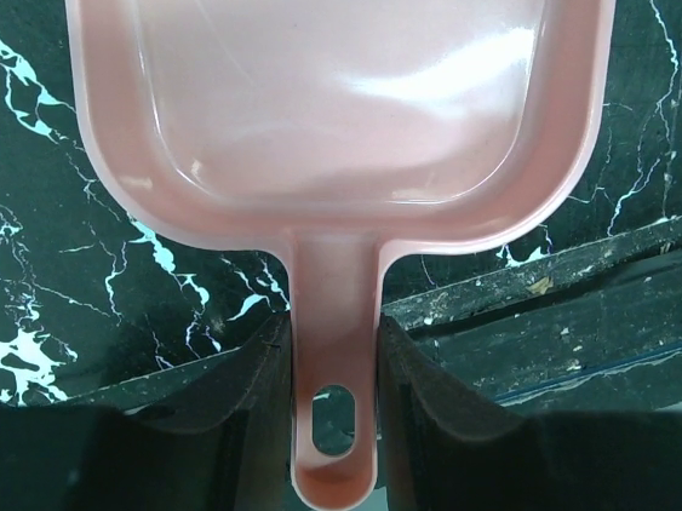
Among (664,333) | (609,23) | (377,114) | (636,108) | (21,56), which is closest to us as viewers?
(609,23)

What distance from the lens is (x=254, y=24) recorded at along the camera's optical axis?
0.464 feet

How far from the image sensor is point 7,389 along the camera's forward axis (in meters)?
0.247

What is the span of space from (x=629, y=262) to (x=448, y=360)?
11.4 centimetres

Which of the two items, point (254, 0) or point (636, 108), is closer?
point (254, 0)

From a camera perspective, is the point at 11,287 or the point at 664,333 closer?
the point at 11,287

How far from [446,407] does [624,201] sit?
0.206m

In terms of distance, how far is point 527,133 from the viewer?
14.6cm

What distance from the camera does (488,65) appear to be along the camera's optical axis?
0.479ft

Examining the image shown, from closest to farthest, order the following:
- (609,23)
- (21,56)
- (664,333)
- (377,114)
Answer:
(609,23) → (377,114) → (21,56) → (664,333)

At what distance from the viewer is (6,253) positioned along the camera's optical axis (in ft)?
0.686

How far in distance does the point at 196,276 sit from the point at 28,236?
74 mm

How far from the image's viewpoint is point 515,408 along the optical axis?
30.2cm

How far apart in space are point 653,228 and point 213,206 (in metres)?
0.227

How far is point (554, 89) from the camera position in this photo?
0.452 ft

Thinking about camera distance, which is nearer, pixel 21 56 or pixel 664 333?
pixel 21 56

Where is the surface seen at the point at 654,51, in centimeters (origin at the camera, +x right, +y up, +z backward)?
(13.1, 8.5, -19.8)

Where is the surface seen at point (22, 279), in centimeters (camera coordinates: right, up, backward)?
(-14.7, -1.1, -21.6)

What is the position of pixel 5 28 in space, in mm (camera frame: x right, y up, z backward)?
(-118, 80, -167)

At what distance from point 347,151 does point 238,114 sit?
3.6 centimetres

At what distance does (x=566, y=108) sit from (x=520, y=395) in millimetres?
217

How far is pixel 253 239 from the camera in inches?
5.05

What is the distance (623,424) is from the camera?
0.110ft
